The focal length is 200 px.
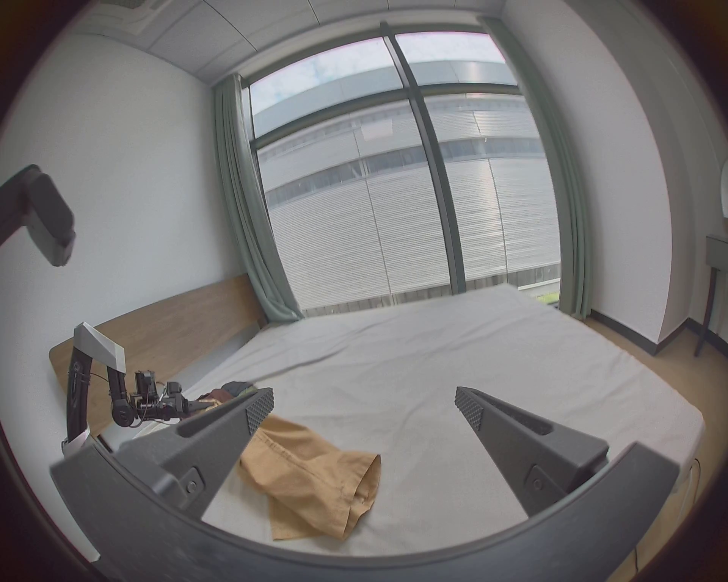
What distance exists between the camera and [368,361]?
79.5 cm

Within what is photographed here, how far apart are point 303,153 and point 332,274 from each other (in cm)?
102.1

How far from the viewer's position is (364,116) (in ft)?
4.05

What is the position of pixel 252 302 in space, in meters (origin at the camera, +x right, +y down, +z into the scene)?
(-0.919, 0.094, 1.487)

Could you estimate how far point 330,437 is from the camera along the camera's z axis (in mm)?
461

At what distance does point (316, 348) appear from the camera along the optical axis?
3.288 ft

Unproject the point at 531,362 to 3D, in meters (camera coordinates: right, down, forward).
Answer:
(0.553, 0.237, 0.502)

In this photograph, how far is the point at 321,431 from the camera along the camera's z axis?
48.6 cm

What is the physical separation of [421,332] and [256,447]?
808 millimetres

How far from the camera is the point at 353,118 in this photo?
1.25 metres

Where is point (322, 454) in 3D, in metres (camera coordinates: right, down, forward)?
(-0.094, 0.369, 0.358)

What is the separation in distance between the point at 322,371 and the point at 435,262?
1.11 meters

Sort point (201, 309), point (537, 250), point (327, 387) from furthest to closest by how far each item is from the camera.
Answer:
point (537, 250), point (201, 309), point (327, 387)

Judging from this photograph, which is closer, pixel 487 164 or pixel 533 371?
pixel 533 371

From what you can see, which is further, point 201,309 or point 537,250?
point 537,250

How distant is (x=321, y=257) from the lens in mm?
1498

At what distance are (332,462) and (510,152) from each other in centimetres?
194.6

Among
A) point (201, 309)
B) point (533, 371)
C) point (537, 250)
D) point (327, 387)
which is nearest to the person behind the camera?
point (533, 371)

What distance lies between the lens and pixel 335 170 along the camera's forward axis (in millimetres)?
1352

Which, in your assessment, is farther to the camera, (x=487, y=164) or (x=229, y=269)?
(x=229, y=269)

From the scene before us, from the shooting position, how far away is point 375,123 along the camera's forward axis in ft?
4.07

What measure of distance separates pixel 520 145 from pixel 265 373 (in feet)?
7.35

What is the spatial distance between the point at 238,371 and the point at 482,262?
169.3 cm
